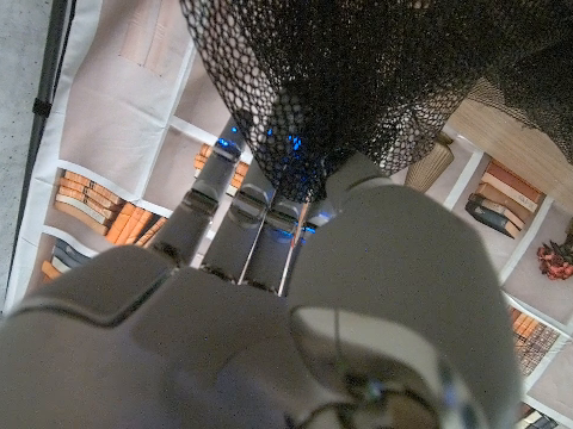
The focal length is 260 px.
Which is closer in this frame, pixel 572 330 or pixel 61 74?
pixel 61 74

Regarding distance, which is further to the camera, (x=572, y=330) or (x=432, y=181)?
(x=572, y=330)

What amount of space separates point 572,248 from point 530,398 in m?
0.311

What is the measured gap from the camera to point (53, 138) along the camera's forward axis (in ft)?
1.529

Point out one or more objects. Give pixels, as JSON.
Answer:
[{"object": "mesh", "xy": [362, 82]}]

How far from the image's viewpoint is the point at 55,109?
455 mm

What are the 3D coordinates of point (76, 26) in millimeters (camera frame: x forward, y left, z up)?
(431, 350, 289)

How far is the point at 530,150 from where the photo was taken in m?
0.408

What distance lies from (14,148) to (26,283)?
285mm

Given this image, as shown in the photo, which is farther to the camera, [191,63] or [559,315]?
[559,315]

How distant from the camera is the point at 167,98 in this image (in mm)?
459

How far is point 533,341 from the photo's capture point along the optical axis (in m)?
0.572

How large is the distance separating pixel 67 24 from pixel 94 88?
9.9cm

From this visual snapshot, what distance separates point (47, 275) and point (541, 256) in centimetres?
100.6

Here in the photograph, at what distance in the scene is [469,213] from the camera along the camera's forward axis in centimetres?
51.1

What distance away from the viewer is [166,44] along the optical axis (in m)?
0.441

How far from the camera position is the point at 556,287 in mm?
557

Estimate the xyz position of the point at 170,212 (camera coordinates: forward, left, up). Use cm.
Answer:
(50.3, 22.8, 0.2)
